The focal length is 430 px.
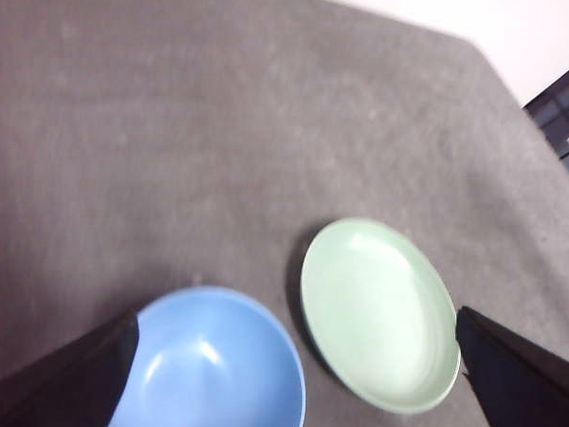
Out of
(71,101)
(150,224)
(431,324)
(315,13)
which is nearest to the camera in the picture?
(150,224)

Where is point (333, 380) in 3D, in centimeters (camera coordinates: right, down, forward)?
(4.5, 15.2, 39.0)

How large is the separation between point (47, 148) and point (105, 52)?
0.14 metres

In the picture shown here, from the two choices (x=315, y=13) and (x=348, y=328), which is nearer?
(x=348, y=328)

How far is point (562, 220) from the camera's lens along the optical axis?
80.8cm

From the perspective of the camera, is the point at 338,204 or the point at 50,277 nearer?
the point at 50,277

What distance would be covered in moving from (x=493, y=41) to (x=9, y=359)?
3.955 feet

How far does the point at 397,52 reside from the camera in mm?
824

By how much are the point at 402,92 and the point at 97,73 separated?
0.51 meters

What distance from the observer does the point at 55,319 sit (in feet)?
1.02

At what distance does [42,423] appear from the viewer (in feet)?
0.28

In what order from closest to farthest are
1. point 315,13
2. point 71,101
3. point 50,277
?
point 50,277 < point 71,101 < point 315,13

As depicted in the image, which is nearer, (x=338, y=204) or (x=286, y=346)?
(x=286, y=346)

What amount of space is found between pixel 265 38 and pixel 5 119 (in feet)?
1.21

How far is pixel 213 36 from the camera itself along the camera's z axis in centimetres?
56.5

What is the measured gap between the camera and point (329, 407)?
37.6 centimetres

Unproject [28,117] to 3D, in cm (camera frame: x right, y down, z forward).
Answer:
(-21.8, -8.2, 37.9)

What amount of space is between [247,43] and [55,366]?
1.863ft

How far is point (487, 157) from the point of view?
784 millimetres

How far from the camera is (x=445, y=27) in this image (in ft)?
3.28

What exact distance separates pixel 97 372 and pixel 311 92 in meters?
0.56

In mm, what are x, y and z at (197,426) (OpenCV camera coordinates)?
(-63, 155, 315)

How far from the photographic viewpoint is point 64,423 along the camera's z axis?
0.09 m
